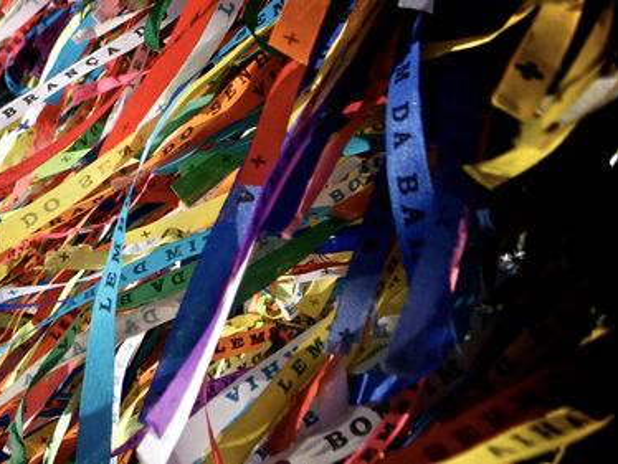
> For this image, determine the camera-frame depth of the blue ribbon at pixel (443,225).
approximately 53.3 cm
